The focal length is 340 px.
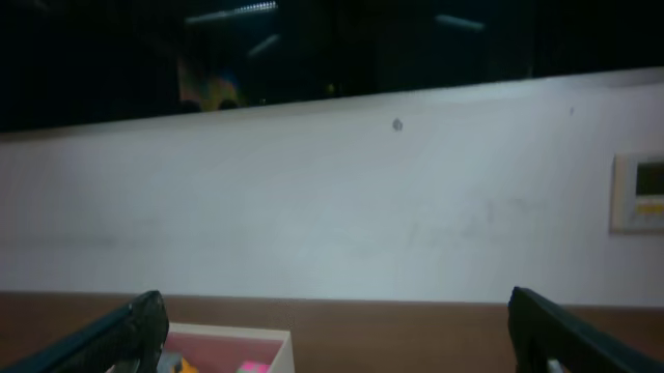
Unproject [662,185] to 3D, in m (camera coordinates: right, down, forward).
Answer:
(0.512, 0.001, 0.513)

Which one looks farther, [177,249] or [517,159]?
[177,249]

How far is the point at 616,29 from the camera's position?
51.5cm

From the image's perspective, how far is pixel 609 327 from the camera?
0.519 meters

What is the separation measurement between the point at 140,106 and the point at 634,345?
942 mm

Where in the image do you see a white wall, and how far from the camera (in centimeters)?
(342,207), 65.0 centimeters

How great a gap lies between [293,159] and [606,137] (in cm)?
53.3

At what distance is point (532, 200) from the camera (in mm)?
582

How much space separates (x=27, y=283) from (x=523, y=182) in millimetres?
1116

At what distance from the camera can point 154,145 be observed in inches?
27.59

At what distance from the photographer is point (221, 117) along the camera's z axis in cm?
66.7

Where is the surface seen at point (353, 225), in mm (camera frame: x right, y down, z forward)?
(47, 77, 651)

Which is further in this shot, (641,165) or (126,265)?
(126,265)

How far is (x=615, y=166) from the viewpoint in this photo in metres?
0.528

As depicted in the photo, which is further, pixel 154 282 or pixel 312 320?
pixel 154 282

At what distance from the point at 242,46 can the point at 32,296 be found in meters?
0.777

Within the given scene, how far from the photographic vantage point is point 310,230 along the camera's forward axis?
2.189 ft

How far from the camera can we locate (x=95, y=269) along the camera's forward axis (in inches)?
30.26
